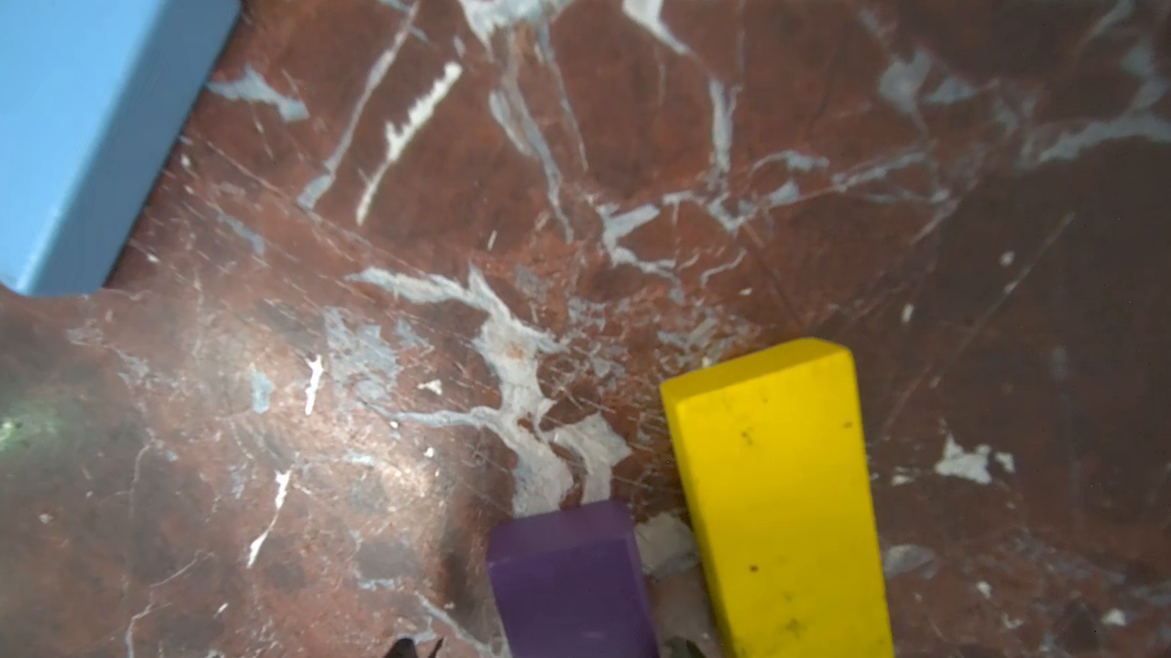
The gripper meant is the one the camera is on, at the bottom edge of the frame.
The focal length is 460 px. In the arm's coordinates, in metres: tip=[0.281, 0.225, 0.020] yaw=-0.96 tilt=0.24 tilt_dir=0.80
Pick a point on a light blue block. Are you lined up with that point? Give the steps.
Light blue block: at (56, 76)
Spot straight below the gripper: (544, 656)
Error right in the picture ≈ -0.076 m
Error up in the picture ≈ 0.099 m
Picture right, in the arm's axes = (cos(yaw), sin(yaw)) = (cos(-0.96), sin(-0.96)) = (0.574, -0.819)
Picture up, in the arm's axes = (-sin(yaw), cos(yaw)) = (0.819, 0.574)
Move = error right * picture right + error up * picture up = -0.076 * (0.574, -0.819) + 0.099 * (0.819, 0.574) = (0.037, 0.119) m
Target = tip + move = (0.281, 0.225) + (0.037, 0.119) = (0.318, 0.344) m
Distance to move = sqrt(0.037^2 + 0.119^2) = 0.125 m
Lined up (within 0.02 m)? 0.125 >= 0.02, so no
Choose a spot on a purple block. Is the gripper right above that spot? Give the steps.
Purple block: at (561, 559)
Spot straight below the gripper: (544, 656)
Error right in the picture ≈ 0.003 m
Error up in the picture ≈ 0.022 m
Picture right, in the arm's axes = (cos(yaw), sin(yaw)) = (cos(-0.96), sin(-0.96)) = (0.574, -0.819)
Picture up, in the arm's axes = (-sin(yaw), cos(yaw)) = (0.819, 0.574)
Move = error right * picture right + error up * picture up = 0.003 * (0.574, -0.819) + 0.022 * (0.819, 0.574) = (0.020, 0.010) m
Target = tip + move = (0.281, 0.225) + (0.020, 0.010) = (0.301, 0.235) m
Distance to move = sqrt(0.020^2 + 0.010^2) = 0.022 m
Lined up (within 0.02 m)? 0.022 >= 0.02, so no
